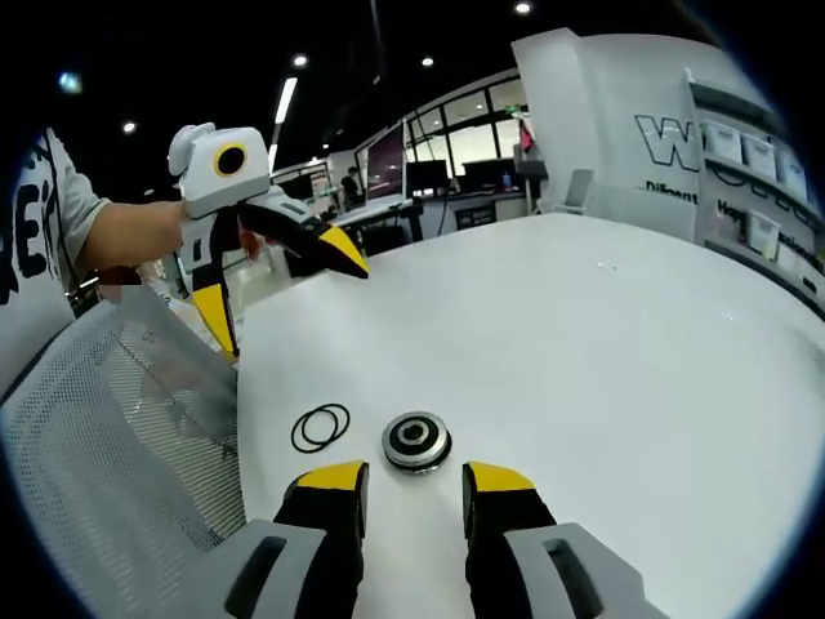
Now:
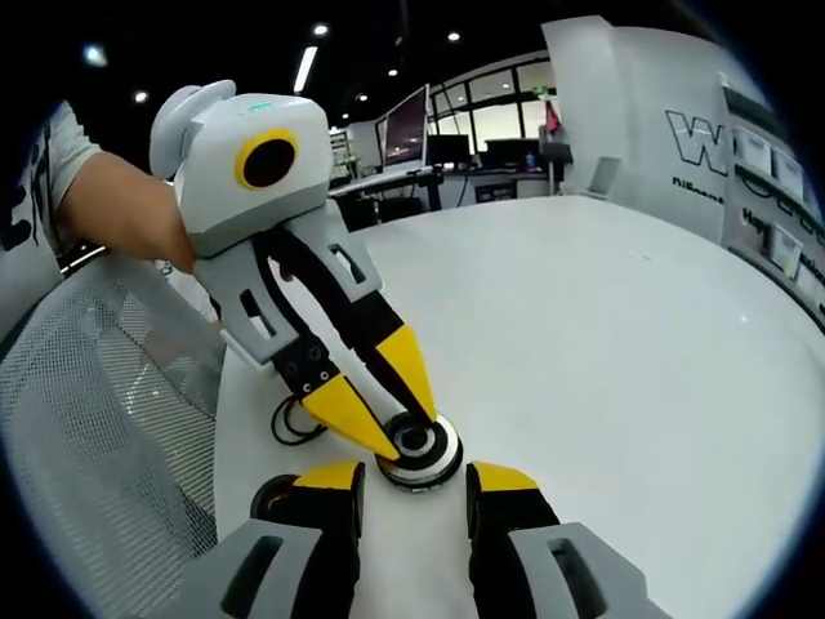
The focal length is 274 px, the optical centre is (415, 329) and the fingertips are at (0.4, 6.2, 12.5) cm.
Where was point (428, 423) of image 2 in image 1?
[422, 419]
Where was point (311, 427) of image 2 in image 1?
[325, 437]
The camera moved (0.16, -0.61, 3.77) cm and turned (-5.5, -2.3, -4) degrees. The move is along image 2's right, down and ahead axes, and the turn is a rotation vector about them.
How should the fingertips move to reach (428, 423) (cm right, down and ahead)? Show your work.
In image 1: (422, 419)
Lens distortion: small
Without the rotation = (422, 419) rotated by (5.5, 2.3, 4) degrees = (427, 391)
Shift in y = 391 - 423 = -32 px
Pixels from centre = 391 - 329 = 62 px
Depth = (focal length * move down - pixels from centre * move ahead) / shift = (274 * (-0.61) - 62 * 3.77) / (-32) = (-167.14 - 233.74) / (-32) = -400.88 / (-32) = 12.5 cm
Right of the camera ≈ 0.6 cm
Down from the camera ≈ 4.5 cm
Offset = (right, down, depth) - fingertips = (0.6, 4.5, 12.5) - (0.4, 6.2, 12.5) = (0.2, -1.7, 0.0) cm
Would the fingertips close on that exact spot? maybe
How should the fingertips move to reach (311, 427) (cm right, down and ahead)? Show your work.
In image 1: (325, 437)
Lens distortion: small
Without the rotation = (325, 437) rotated by (5.5, 2.3, 4) degrees = (334, 401)
Shift in y = 401 - 427 = -26 px
Pixels from centre = 401 - 329 = 72 px
Depth = (focal length * move down - pixels from centre * move ahead) / shift = (274 * (-0.61) - 72 * 3.77) / (-26) = (-167.14 - 271.44) / (-26) = -438.58 / (-26) = 16.9 cm
Right of the camera ≈ -7.0 cm
Down from the camera ≈ 6.7 cm
Offset = (right, down, depth) - fingertips = (-7.0, 6.7, 16.9) - (0.4, 6.2, 12.5) = (-7.4, 0.5, 4.4) cm
Would the fingertips close on that exact spot? no
